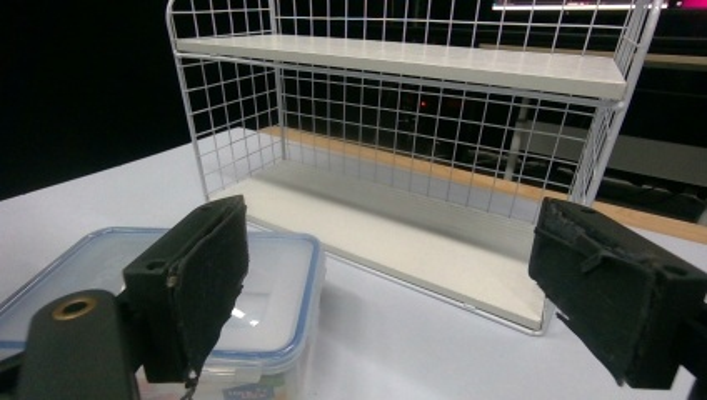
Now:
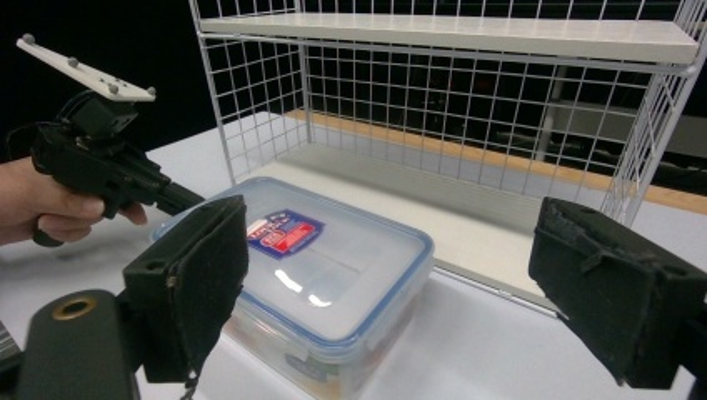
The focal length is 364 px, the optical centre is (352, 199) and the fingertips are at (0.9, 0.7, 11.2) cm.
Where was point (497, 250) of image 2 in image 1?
[464, 266]
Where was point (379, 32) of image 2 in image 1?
[351, 59]
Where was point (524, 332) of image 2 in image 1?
[486, 343]
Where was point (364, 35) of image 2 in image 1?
[337, 62]
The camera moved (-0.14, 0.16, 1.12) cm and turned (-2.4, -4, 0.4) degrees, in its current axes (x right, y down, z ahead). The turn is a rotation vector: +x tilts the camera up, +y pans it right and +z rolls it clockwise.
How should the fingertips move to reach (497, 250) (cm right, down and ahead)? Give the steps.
Same point in image 1: (464, 266)
Lens distortion: small
With the camera's turn undone = (464, 266) rotated by (2.4, 4, -0.4) degrees = (492, 251)
Parallax in x = 492 - 497 = -5 px, too small to triangulate
Estimated depth ~ 33.2 cm
Right of the camera = (x - centre x) * depth / focal length = (497 - 352) * 33.2 / 364 = 13.2 cm
Down from the camera = (y - centre y) * depth / focal length = (250 - 199) * 33.2 / 364 = 4.7 cm
Offset = (right, down, depth) - fingertips = (13.2, 4.7, 33.2) - (0.9, 0.7, 11.2) = (12.3, 4.0, 22.0) cm
Would the fingertips close on that exact spot? no
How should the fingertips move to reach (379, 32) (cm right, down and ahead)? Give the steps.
Same point in image 1: (351, 59)
Lens distortion: small
With the camera's turn undone = (351, 59) rotated by (2.4, 4, -0.4) degrees = (376, 41)
Parallax in y = 41 - 32 = 9 px, too small to triangulate
Estimated depth ~ 27.3 cm
Right of the camera = (x - centre x) * depth / focal length = (379 - 352) * 27.3 / 364 = 2.0 cm
Down from the camera = (y - centre y) * depth / focal length = (32 - 199) * 27.3 / 364 = -12.5 cm
Offset = (right, down, depth) - fingertips = (2.0, -12.5, 27.3) - (0.9, 0.7, 11.2) = (1.1, -13.2, 16.1) cm
Would the fingertips close on that exact spot? no
